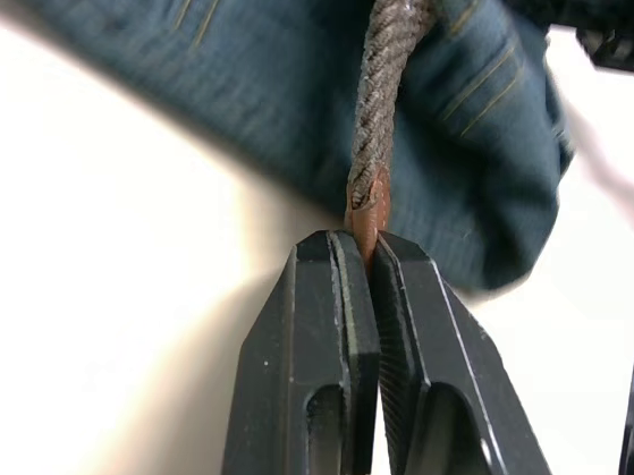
If I'm looking through this camera, how far away is the point at (478, 286)?
A) 0.213m
B) 0.135m

B)

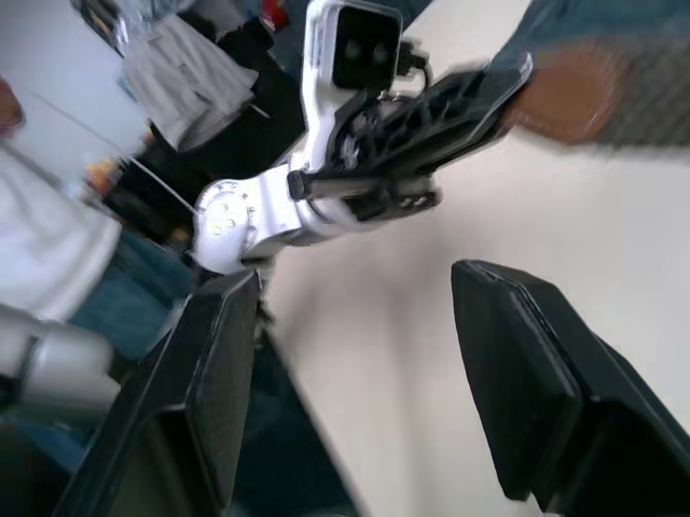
If I'm looking through this camera, how far away is the point at (371, 17)?
A) 0.206m
B) 0.300m
C) 0.142m
D) 0.436m

A)

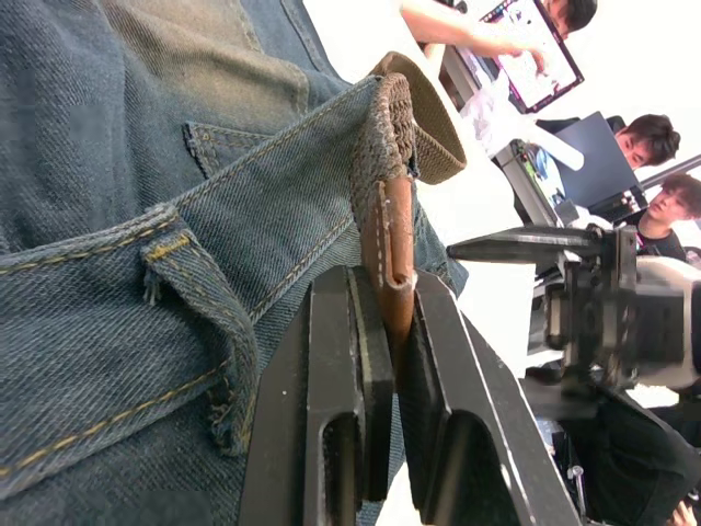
If I'm looking through this camera, how far away is the point at (148, 340)?
A) 0.043m
B) 0.206m
C) 0.094m

C)

